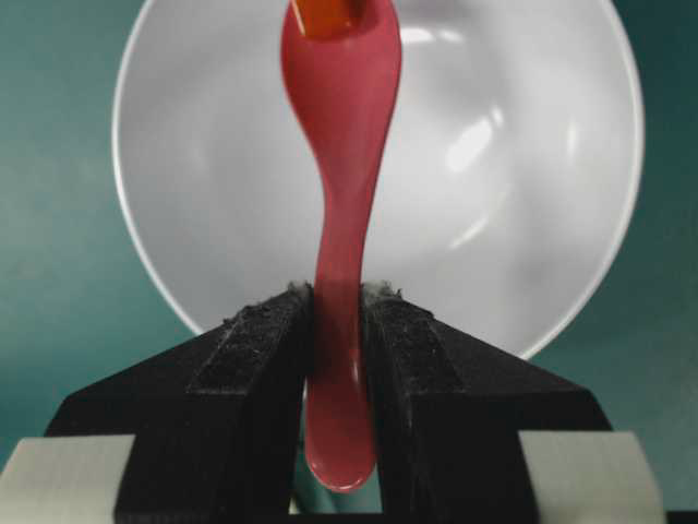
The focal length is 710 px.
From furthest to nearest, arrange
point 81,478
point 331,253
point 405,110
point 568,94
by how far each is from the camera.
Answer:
point 405,110, point 568,94, point 331,253, point 81,478

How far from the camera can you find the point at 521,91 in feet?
0.72

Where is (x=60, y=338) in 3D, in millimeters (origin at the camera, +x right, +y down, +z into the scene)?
(-124, 29, 310)

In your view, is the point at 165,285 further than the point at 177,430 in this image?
Yes

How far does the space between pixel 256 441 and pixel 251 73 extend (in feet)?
0.56

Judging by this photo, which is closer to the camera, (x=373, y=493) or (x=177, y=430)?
(x=177, y=430)

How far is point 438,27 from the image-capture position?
22.8 cm

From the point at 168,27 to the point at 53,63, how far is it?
10.1 cm

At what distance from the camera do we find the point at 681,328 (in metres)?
0.25

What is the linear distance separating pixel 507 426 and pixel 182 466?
0.04 metres

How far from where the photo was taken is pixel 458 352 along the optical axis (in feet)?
0.34

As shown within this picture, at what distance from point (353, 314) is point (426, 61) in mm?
123

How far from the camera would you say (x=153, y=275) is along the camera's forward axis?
21.7cm

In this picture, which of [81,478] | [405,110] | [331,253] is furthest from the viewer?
[405,110]

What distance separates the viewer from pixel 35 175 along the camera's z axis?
299mm

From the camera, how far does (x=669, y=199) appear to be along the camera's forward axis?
24.1cm

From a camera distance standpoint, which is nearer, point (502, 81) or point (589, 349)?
point (502, 81)

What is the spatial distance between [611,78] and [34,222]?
0.24m

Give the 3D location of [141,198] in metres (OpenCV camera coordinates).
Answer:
(-0.063, -0.023, 0.218)

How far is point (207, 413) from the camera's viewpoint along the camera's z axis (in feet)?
0.27

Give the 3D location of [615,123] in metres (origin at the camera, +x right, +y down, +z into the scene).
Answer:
(0.071, -0.039, 0.186)

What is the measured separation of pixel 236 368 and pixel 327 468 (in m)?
0.05

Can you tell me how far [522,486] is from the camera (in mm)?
70
